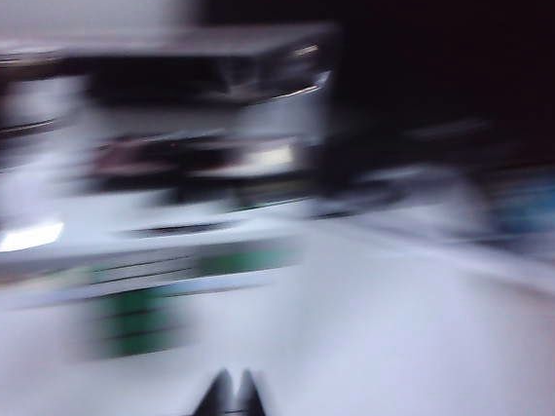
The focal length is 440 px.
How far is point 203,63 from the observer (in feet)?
1.54

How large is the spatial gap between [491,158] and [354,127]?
16.2cm

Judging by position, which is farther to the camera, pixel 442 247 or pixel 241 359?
pixel 442 247

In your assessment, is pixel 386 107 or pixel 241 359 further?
pixel 386 107

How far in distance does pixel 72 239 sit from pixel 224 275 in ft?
0.49

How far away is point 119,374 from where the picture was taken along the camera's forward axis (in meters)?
0.31

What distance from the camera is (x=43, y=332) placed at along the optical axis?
0.34 metres

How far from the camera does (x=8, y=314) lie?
346mm

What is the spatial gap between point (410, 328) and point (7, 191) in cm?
41.1

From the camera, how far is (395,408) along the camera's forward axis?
0.30m

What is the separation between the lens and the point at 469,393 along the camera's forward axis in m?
0.32

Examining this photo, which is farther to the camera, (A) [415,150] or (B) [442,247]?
(A) [415,150]

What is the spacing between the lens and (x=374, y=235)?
16.62 inches

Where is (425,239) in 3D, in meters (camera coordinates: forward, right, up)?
(0.411, 0.138, -0.029)

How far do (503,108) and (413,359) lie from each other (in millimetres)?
219

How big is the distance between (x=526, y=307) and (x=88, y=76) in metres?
0.49

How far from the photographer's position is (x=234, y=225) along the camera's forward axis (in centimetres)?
42.7

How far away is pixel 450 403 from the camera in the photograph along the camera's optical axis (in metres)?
0.31

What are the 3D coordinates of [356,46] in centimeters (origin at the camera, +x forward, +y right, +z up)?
(37.9, 6.8, 13.9)

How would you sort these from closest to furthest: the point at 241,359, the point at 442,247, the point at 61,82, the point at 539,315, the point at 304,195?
1. the point at 241,359
2. the point at 539,315
3. the point at 442,247
4. the point at 304,195
5. the point at 61,82

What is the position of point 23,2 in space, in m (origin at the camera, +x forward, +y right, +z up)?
(0.461, -0.265, 0.215)

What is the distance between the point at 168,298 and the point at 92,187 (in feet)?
0.57

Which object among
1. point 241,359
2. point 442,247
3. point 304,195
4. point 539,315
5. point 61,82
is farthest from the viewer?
point 61,82
